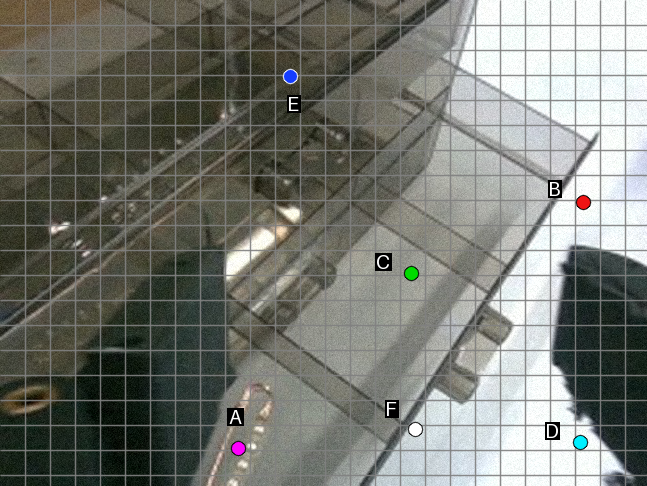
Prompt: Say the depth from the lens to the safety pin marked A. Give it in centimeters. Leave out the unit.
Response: 19.7

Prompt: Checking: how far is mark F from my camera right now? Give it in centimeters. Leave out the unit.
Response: 20.8

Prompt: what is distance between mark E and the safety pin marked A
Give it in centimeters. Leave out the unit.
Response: 12.6

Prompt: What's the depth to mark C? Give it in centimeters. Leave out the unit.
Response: 25.3

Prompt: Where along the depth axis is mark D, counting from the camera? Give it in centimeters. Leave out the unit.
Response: 21.0

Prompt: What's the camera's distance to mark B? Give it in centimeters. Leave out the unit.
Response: 29.2

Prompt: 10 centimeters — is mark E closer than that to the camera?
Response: no

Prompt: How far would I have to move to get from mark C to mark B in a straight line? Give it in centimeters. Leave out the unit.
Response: 11.0

